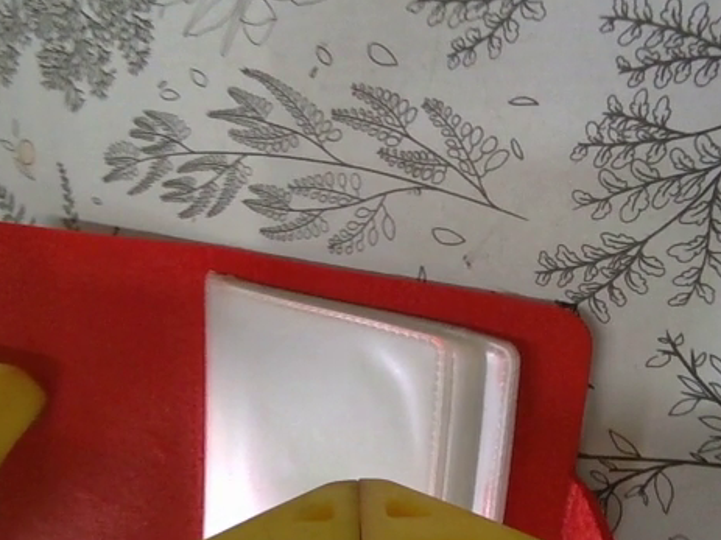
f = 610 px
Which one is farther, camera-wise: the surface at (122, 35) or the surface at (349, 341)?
surface at (122, 35)
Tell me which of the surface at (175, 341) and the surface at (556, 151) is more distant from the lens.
surface at (175, 341)
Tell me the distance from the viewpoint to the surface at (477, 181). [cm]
11.1
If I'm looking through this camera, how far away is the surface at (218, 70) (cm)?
13.7
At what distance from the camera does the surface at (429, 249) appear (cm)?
11.7
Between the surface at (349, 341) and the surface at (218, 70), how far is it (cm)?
6.8
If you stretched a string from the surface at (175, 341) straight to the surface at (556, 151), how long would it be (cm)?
10.2
